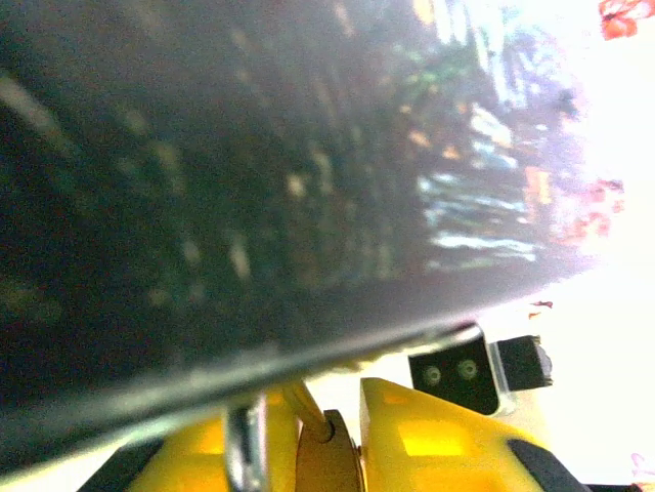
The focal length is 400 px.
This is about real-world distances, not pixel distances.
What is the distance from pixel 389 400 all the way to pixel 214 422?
0.033m

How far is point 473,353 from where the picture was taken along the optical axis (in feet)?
0.609

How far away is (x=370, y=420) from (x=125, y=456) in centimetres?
4.3

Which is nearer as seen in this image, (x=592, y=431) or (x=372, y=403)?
(x=372, y=403)

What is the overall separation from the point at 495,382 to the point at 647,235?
0.466 meters

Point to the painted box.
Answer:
[256, 185]

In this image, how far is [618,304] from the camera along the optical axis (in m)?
0.505

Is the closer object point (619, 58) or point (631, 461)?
point (631, 461)

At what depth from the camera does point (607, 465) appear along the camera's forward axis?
19.38 inches

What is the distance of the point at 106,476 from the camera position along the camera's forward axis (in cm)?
5.5

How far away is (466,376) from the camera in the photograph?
185mm

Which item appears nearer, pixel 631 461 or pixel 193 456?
pixel 193 456

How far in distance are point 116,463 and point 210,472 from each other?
14mm

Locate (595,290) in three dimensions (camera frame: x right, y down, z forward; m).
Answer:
(0.349, 0.058, 0.519)

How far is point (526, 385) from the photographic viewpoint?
7.00 inches

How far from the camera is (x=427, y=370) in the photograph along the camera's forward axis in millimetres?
198

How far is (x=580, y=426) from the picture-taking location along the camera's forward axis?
0.510 m

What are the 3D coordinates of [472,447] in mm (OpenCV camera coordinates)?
(23, 32, 64)
